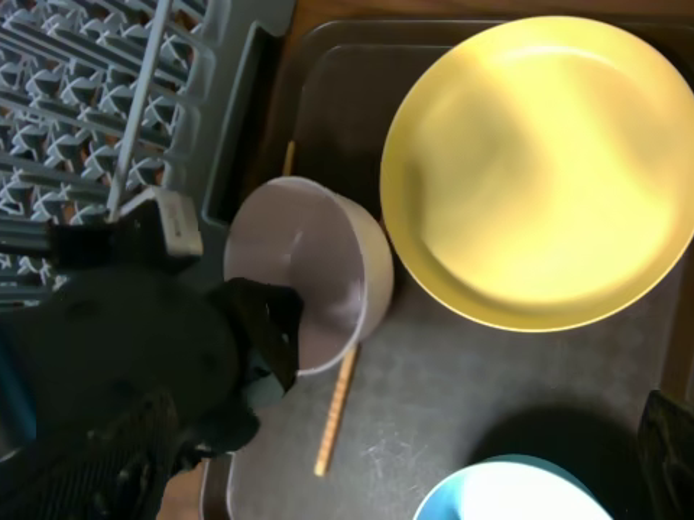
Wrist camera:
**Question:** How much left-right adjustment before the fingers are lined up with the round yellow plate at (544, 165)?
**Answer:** 3.4 inches right

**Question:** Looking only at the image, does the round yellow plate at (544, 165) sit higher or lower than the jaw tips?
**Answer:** higher

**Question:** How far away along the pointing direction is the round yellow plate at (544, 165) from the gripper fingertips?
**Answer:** approximately 8.4 inches

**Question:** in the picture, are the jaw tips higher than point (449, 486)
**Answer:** yes

